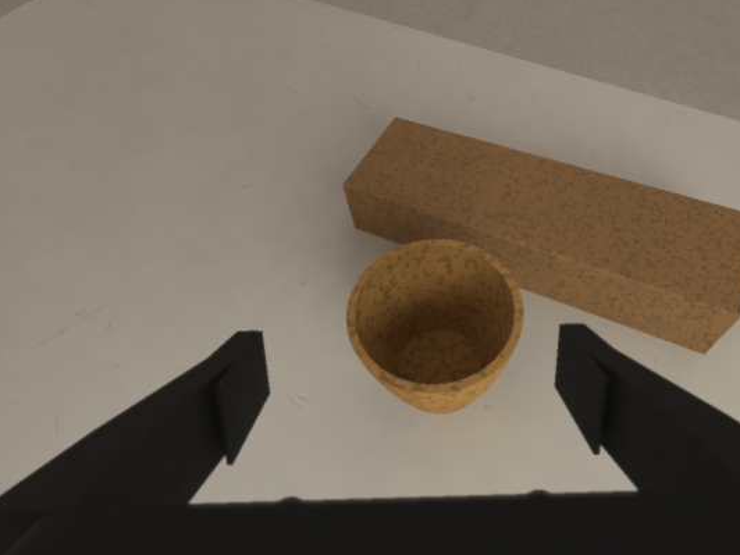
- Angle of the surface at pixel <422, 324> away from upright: 15 deg
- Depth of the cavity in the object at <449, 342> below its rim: 60 mm
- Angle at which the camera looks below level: 54 deg
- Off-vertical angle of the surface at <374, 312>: 10 deg
